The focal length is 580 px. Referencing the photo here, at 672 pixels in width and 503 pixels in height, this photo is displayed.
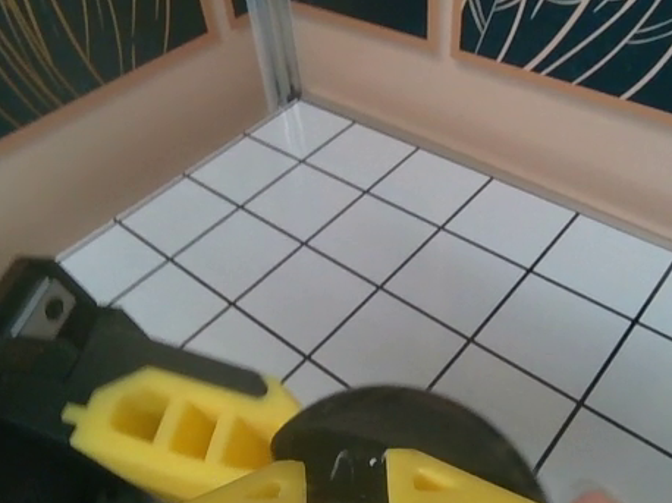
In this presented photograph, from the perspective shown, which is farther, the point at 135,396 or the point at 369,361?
the point at 369,361

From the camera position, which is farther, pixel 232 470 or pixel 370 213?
pixel 370 213

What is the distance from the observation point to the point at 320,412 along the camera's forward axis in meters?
0.097

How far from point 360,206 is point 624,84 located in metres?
0.276

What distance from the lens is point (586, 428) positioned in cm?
42.9

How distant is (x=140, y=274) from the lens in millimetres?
593

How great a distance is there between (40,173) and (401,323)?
0.431 metres

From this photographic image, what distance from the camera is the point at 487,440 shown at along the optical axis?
0.301 ft

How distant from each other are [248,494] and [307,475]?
0.050 feet

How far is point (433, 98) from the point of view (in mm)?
689

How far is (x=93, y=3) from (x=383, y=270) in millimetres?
412

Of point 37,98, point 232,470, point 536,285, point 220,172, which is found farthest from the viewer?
point 220,172

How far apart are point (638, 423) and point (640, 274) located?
0.508 feet

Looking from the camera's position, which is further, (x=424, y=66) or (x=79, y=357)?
(x=424, y=66)

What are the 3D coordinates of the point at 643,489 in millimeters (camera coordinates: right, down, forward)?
(213, 165, 393)

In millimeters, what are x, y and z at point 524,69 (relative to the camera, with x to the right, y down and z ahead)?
(188, -181, 583)

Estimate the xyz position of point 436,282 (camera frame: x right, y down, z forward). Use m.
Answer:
(0.095, 0.029, 0.546)

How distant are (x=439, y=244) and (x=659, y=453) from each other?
0.865ft

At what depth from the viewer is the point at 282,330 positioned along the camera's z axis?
1.717ft

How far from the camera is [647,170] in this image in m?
0.552

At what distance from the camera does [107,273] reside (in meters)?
0.599

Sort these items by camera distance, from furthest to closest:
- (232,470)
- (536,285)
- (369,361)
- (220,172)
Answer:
1. (220,172)
2. (536,285)
3. (369,361)
4. (232,470)

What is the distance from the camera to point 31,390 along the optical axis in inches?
4.53
